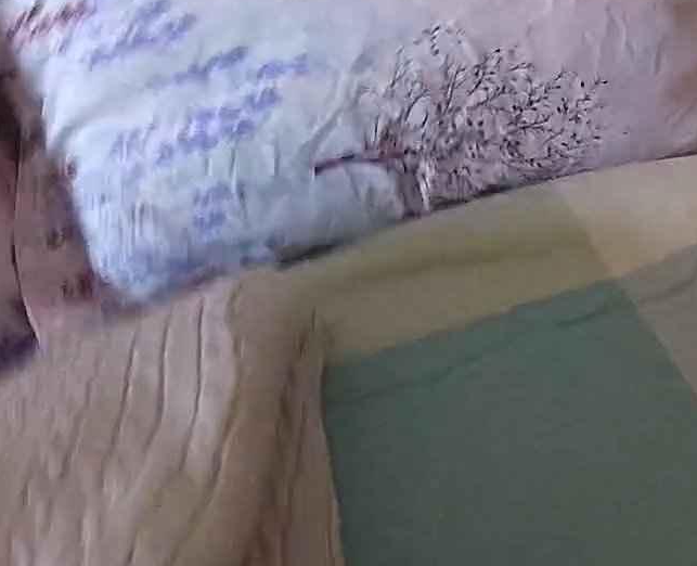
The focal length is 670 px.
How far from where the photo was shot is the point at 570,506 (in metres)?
0.18

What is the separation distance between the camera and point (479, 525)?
182 mm

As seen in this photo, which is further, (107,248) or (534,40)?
(107,248)

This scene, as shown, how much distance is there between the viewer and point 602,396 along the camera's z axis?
0.689 feet

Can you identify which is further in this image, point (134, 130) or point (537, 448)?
point (134, 130)

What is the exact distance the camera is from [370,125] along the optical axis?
0.991 feet

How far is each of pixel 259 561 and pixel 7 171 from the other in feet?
1.02

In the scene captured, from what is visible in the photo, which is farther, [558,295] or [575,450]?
[558,295]

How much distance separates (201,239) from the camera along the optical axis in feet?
1.10

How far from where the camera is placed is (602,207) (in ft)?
0.95

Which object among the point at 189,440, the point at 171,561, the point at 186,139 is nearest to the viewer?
the point at 171,561

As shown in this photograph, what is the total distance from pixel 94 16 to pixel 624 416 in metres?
0.28

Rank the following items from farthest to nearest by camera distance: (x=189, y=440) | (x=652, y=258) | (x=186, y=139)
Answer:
(x=186, y=139)
(x=652, y=258)
(x=189, y=440)

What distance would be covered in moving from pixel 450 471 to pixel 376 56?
0.586 feet

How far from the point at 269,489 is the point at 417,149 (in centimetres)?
19.1

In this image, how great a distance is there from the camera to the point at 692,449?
17.9cm

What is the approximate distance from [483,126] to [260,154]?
10.5 centimetres

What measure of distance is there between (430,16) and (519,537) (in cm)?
20.9

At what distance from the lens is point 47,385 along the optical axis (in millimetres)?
237

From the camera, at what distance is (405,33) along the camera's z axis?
0.899 ft

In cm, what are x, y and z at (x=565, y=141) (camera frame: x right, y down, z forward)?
(10.4, -7.2, 30.5)

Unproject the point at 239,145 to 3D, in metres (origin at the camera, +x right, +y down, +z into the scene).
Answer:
(-0.051, -0.067, 0.310)

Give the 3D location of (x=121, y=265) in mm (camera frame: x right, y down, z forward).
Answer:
(-123, -13, 351)
